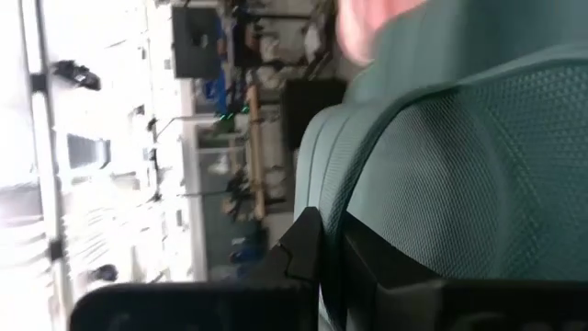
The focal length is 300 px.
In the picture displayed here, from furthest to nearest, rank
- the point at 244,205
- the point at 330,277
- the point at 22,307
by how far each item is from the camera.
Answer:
the point at 244,205
the point at 22,307
the point at 330,277

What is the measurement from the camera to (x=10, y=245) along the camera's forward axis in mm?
2150

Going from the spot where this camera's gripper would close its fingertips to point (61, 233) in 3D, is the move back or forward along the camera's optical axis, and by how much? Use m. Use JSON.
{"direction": "forward", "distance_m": 2.190}

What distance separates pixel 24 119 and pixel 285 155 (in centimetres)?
205.0

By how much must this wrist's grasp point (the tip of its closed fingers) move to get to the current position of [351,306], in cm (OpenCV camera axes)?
(0.4, 1.5, -3.6)

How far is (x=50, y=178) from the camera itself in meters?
2.279

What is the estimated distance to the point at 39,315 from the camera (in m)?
2.181

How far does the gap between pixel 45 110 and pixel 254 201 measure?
1.869 metres

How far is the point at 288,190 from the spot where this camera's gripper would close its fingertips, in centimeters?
274.7

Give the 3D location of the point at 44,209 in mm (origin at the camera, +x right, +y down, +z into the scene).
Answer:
(-1947, 313, 2272)

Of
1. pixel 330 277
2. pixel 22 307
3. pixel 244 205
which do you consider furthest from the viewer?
pixel 244 205

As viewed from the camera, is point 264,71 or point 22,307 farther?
point 264,71

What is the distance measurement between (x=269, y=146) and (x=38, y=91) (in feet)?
6.236

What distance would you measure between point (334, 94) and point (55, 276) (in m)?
2.604

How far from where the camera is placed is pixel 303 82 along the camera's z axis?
2.439m

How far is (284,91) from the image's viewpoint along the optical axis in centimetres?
241.9

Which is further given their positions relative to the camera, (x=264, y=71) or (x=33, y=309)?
(x=264, y=71)

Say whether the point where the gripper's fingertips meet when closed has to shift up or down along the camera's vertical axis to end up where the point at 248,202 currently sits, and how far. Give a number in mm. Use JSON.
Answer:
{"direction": "down", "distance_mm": 334}

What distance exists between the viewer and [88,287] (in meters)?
3.582

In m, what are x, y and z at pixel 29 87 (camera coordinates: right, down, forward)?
(-2.026, -0.613, 2.235)

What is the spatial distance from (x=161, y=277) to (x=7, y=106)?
2864mm

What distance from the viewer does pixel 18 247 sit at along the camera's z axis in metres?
2.187

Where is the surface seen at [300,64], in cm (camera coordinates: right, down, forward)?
(4.5, -111.7, 320.3)

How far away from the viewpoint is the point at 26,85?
7.309ft

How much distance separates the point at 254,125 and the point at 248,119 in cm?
15.0

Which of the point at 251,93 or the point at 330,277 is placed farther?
the point at 251,93

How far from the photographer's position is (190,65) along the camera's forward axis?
2822mm
